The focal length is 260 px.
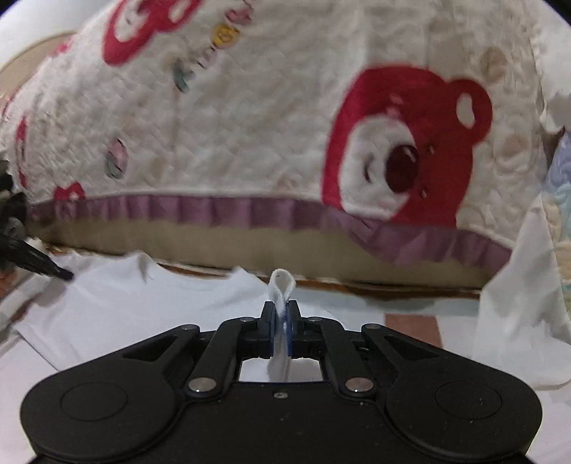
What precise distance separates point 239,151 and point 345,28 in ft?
0.659

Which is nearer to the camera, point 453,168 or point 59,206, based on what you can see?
point 453,168

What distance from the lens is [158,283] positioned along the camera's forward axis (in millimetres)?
395

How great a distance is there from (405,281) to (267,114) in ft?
0.935

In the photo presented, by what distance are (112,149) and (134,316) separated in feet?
0.923

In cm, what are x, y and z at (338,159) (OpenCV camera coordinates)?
(6.2, -9.4, 26.6)

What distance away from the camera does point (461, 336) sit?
24.8 centimetres

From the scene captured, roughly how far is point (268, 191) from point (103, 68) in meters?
0.382

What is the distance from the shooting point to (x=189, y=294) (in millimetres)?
365

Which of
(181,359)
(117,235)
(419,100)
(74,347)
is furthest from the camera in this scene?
(117,235)

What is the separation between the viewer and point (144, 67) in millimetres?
290

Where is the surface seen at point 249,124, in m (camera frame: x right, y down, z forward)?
(-0.037, -0.151, 0.298)

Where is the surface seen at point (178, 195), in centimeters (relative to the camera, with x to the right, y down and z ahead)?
(-15.1, -7.9, 37.0)

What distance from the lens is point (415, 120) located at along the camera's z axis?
22.0cm

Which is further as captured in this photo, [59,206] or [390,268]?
[59,206]

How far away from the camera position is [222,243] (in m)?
0.395

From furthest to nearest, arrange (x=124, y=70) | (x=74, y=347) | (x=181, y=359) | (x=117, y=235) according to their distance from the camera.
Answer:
1. (x=117, y=235)
2. (x=124, y=70)
3. (x=74, y=347)
4. (x=181, y=359)

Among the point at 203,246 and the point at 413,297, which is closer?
the point at 413,297

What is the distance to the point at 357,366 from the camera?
6.5 centimetres

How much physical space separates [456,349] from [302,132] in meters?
0.307

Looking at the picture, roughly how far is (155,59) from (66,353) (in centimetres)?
42.8

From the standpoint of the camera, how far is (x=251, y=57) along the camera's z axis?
0.256m

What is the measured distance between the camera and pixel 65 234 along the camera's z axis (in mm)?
535
